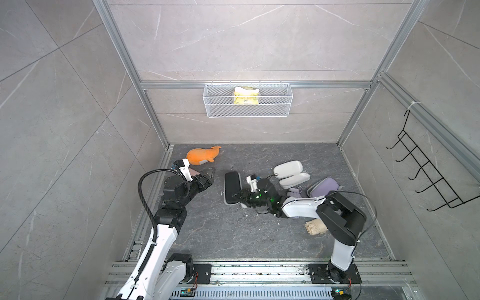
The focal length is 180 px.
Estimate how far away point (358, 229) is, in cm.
48.6
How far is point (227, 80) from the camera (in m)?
0.93
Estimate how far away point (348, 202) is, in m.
0.53
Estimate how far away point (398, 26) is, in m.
0.76
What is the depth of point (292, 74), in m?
0.91
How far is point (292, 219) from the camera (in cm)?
90.3
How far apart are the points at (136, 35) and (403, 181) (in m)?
1.31
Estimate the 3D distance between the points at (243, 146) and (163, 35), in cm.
71.3
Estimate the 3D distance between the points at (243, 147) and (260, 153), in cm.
12.0
